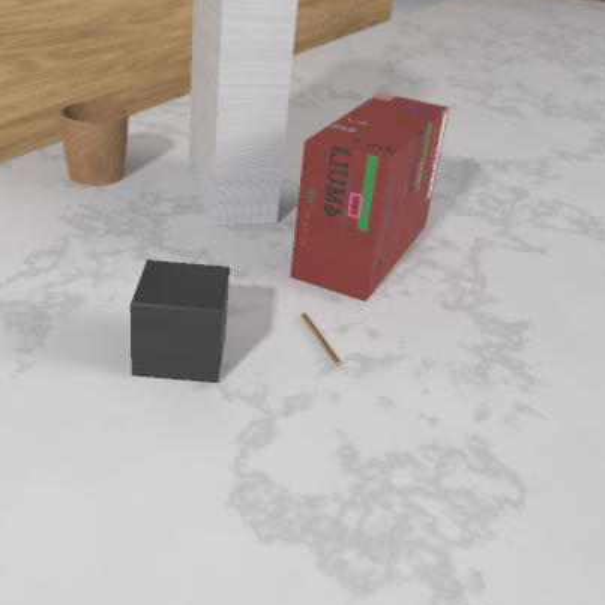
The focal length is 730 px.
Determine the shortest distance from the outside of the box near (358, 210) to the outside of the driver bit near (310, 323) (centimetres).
Approx. 3.2 cm
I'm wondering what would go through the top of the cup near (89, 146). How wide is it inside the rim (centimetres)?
Approx. 4.4 cm
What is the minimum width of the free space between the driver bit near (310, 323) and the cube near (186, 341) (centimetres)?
Approx. 4.3 cm
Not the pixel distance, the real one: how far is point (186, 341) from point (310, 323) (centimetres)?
Approx. 8.0 cm
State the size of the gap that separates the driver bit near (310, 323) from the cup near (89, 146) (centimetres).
Approx. 20.2 cm
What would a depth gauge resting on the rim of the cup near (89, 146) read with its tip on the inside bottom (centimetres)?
Approx. 4.3 cm
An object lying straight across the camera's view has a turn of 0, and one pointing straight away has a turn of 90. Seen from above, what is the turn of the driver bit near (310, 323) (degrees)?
Approx. 67 deg
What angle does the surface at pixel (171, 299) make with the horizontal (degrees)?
Approx. 2 deg
